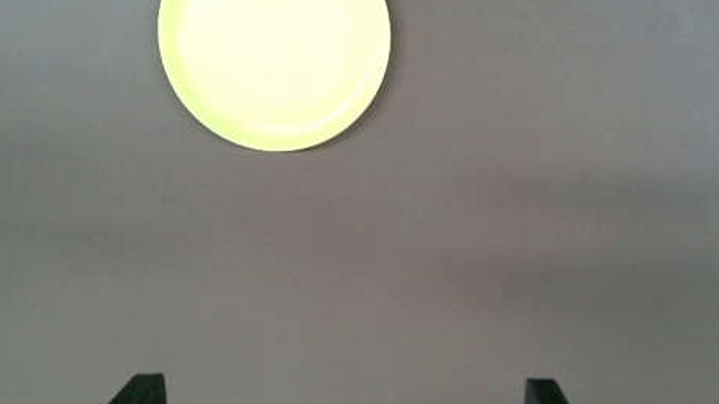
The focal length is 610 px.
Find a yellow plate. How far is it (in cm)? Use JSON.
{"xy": [274, 13], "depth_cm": 49.4}
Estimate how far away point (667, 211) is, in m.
0.533
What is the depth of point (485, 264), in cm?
54.1
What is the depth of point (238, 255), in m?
0.539
